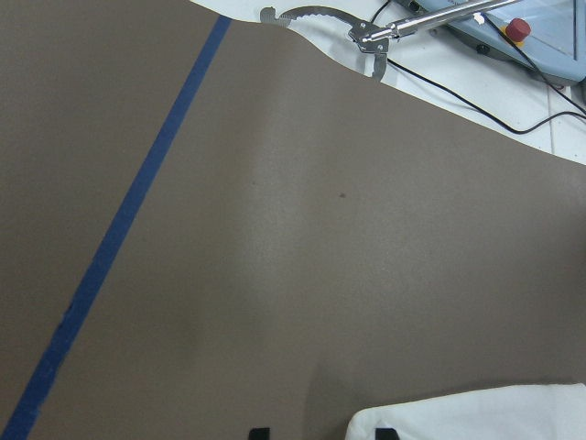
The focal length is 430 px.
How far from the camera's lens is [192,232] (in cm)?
24.4

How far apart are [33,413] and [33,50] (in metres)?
0.21

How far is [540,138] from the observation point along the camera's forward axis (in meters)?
0.54

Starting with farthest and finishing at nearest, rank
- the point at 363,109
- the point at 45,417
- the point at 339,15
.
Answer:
1. the point at 339,15
2. the point at 363,109
3. the point at 45,417

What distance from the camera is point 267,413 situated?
8.47 inches

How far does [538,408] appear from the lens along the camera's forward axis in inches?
10.30

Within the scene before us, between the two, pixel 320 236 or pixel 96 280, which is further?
pixel 320 236

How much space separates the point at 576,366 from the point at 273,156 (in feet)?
0.81

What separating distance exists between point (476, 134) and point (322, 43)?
0.755 ft

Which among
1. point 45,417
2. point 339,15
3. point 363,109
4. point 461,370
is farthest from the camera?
point 339,15

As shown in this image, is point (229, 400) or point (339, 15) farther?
point (339, 15)

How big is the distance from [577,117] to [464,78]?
17.7 centimetres

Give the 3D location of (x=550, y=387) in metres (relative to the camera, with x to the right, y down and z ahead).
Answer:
(0.164, 0.105, 0.270)

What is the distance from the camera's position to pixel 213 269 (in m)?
0.24

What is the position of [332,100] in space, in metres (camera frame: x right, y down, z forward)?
(0.030, -0.092, 0.320)

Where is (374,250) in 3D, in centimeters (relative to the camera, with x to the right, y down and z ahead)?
(5.3, 1.8, 27.5)

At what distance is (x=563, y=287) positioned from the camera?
1.013 ft

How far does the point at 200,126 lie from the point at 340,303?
14.3 centimetres

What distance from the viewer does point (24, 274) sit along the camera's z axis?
8.25 inches

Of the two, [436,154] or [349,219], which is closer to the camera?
[349,219]

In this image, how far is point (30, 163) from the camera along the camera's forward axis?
0.23 metres

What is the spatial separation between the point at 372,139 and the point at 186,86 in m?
0.14

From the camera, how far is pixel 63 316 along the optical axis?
0.21 m
